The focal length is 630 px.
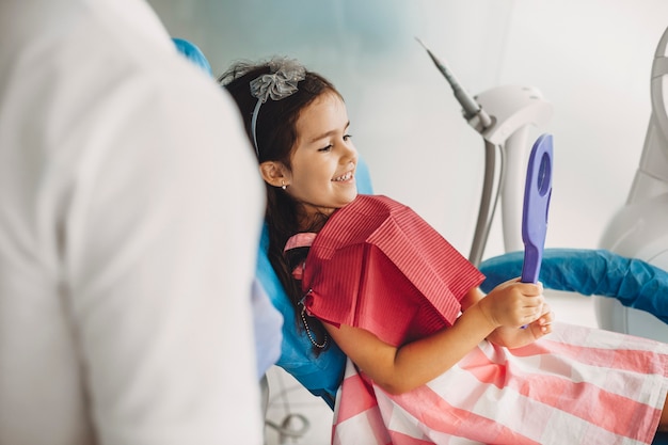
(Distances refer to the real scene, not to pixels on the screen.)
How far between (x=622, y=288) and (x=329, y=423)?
82 centimetres

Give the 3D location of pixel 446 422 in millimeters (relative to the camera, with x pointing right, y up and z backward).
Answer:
(161, -285, -903)

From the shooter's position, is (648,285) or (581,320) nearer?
(648,285)

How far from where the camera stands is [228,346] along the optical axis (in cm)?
38

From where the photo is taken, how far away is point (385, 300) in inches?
36.2

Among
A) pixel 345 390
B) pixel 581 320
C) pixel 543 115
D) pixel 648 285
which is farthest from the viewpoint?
pixel 581 320

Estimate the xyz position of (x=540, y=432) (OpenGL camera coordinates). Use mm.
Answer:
(291, -297, -891)

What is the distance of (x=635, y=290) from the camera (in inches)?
46.9

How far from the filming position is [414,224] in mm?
1028

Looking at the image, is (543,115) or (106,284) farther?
(543,115)

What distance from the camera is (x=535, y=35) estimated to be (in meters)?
1.92

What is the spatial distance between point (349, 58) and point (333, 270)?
94 centimetres

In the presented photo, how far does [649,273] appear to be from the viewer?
1194mm

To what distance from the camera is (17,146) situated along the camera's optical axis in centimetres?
35

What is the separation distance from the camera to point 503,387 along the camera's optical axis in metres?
0.94

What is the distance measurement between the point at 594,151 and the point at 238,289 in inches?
76.8

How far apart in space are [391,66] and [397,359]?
107 cm

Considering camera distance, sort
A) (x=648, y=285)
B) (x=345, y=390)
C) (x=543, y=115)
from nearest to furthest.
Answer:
(x=345, y=390) → (x=648, y=285) → (x=543, y=115)

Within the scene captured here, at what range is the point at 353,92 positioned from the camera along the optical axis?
1.74 metres

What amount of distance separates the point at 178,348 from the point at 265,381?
0.68 metres

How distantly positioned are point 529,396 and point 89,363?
2.37ft

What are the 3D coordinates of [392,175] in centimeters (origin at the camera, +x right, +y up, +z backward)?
(18, 14, -190)

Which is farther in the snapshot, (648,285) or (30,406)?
(648,285)
